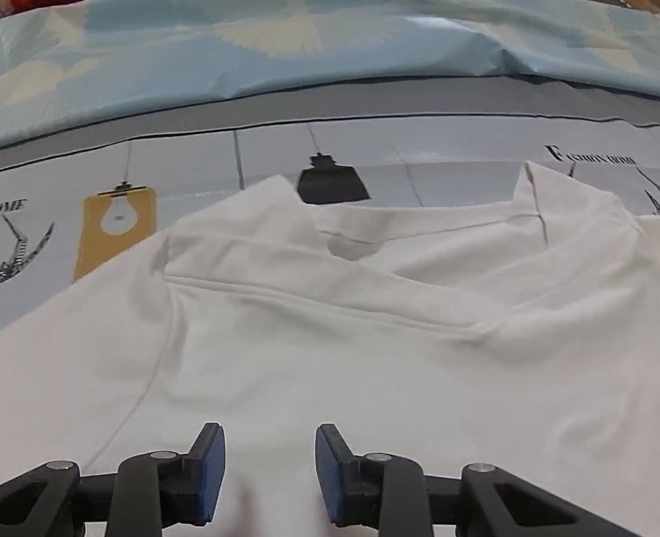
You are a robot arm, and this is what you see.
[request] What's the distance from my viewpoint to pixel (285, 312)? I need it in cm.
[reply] 28.3cm.
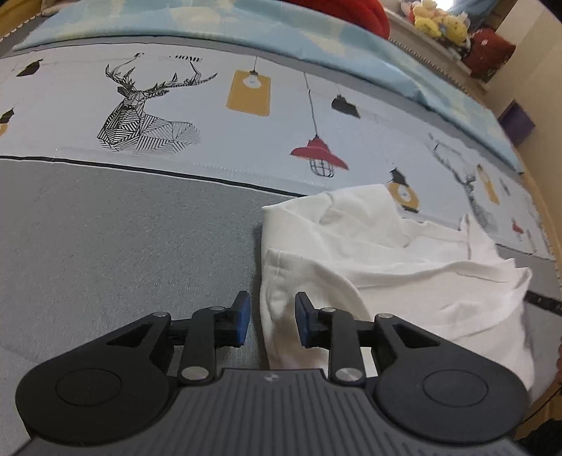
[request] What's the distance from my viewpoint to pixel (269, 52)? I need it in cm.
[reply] 44.4cm.
